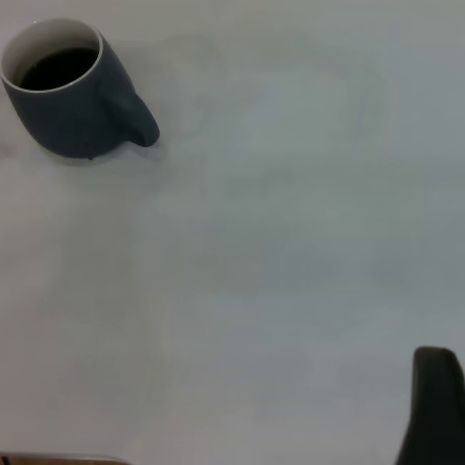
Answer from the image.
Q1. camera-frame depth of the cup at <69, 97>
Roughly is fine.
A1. Roughly 50 centimetres from the viewpoint.

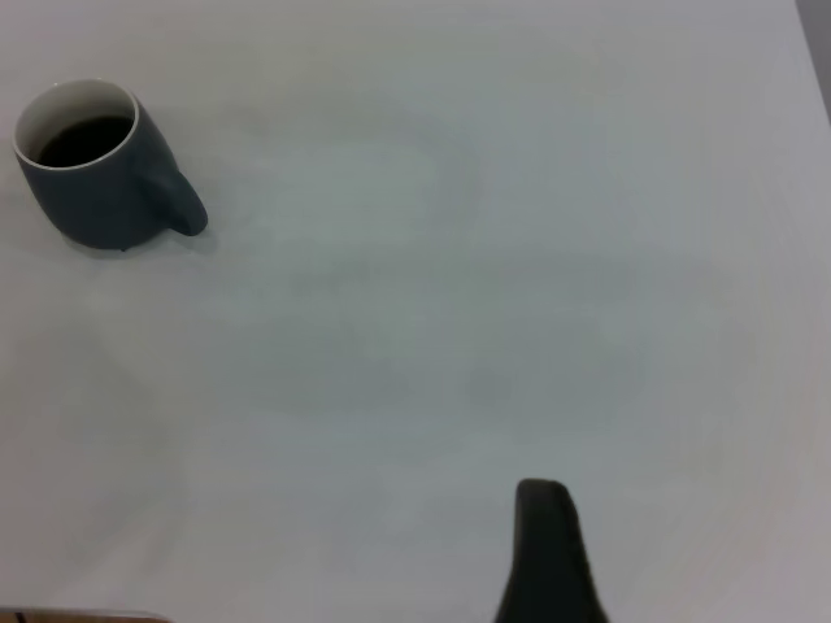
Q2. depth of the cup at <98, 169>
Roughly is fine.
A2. Roughly 49 centimetres from the viewpoint.

